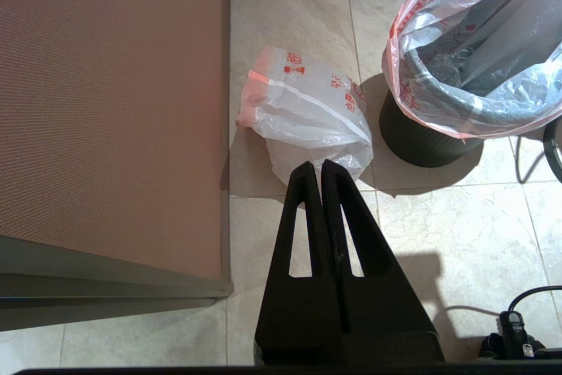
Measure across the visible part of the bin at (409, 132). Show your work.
True size ~ 17.4 cm
Edge pixels: (380, 116), (458, 158)
Size in pixels = sqrt((458 - 380)**2 + (158 - 116)**2) = 89 px
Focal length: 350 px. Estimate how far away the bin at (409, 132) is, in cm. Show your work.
Distance from the camera = focal length * true size / size in pixels = 350 * 17.4 / 89 = 68.4 cm
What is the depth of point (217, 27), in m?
0.742
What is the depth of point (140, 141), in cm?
32.6
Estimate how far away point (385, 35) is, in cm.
86.9
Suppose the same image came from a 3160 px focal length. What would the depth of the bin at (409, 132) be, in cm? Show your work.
Distance from the camera = focal length * true size / size in pixels = 3160 * 17.4 / 89 = 617.8 cm
